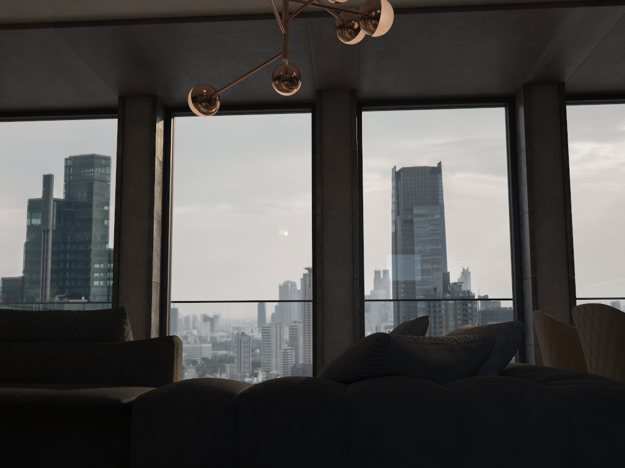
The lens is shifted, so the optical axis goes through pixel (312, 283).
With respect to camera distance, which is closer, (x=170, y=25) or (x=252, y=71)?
(x=252, y=71)

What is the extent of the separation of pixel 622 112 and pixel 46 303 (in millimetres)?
5929

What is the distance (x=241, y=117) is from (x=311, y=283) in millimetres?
1827

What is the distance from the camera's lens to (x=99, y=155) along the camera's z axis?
5477mm

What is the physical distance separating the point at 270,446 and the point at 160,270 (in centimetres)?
448

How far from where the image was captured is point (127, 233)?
16.7 feet

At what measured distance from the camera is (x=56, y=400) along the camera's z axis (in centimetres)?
106

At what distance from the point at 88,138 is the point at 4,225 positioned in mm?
1227

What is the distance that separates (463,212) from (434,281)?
2.39 ft

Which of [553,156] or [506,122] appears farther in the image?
[506,122]

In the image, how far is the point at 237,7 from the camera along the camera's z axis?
12.8ft

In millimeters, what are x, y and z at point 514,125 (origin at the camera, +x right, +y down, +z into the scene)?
(1953, -1523, 5203)

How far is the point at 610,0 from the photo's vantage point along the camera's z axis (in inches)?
150

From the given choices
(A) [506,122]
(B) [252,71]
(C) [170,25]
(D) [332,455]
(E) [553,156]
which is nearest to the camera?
(D) [332,455]

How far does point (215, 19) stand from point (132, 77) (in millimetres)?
1238

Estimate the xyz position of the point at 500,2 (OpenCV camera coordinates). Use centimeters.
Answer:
(134, -200, 384)

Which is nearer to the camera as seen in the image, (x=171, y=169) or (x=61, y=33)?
(x=61, y=33)

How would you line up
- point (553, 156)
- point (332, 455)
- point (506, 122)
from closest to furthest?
1. point (332, 455)
2. point (553, 156)
3. point (506, 122)

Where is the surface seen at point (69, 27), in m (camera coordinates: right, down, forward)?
(-1.82, -1.93, 4.04)

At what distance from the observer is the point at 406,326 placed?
7.70 ft

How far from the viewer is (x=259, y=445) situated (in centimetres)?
101

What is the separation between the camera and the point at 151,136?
17.0 ft

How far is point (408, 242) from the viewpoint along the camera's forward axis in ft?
17.0
